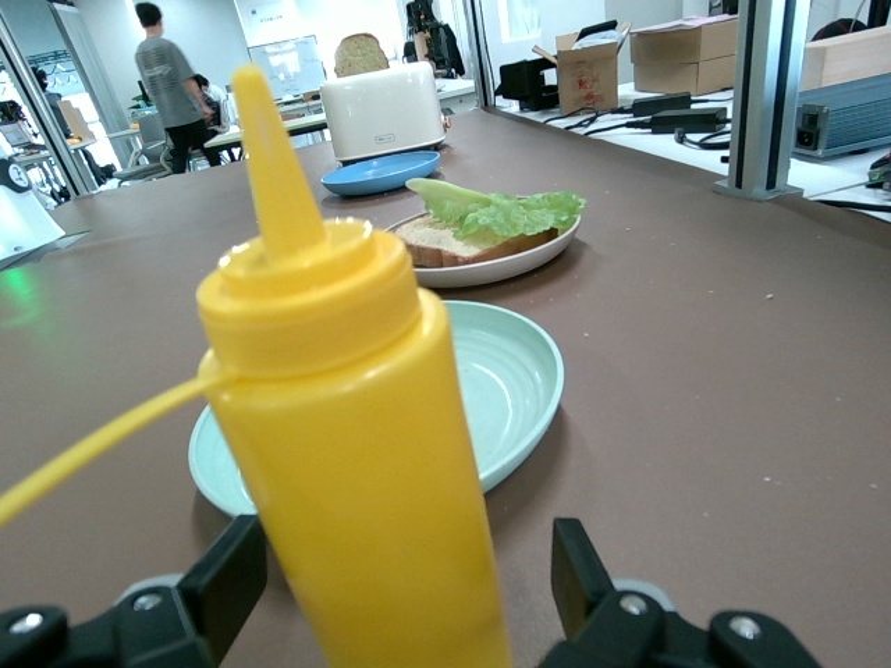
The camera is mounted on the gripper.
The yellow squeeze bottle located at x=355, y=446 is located 89 millimeters from the end effector's fingertips.
